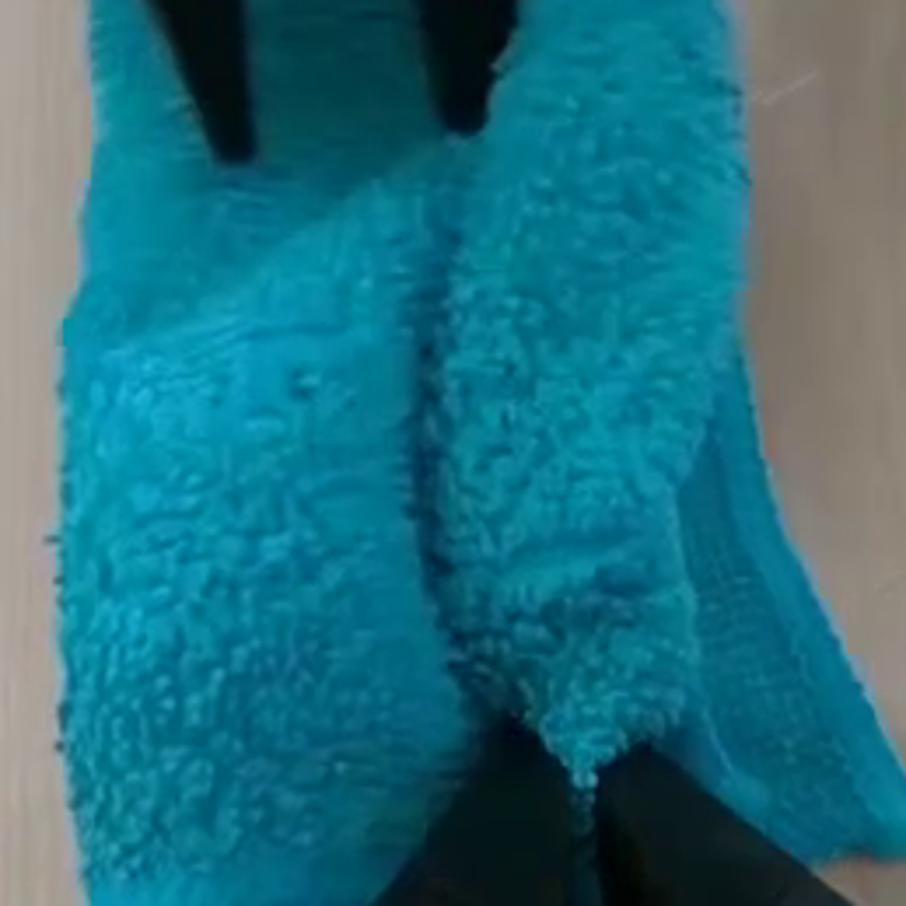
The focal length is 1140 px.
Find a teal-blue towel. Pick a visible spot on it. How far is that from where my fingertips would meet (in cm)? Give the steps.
Where the fingertips would meet: pixel (598, 780), depth ≈ 10.9 cm
Teal-blue towel: pixel (425, 529), depth ≈ 10.1 cm
Forward = object depth - fingertip depth = 10.1 - 10.9 = -0.8 cm
Right of the fingertips ≈ -1.6 cm
Down from the fingertips ≈ -2.4 cm
Straight-line distance = √(forward² + right² + down²) = √((-0.8)² + (-1.6)² + (-2.4)²) = 3.0 cm
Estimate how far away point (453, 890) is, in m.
0.069
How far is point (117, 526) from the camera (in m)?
0.100
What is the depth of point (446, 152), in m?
0.112
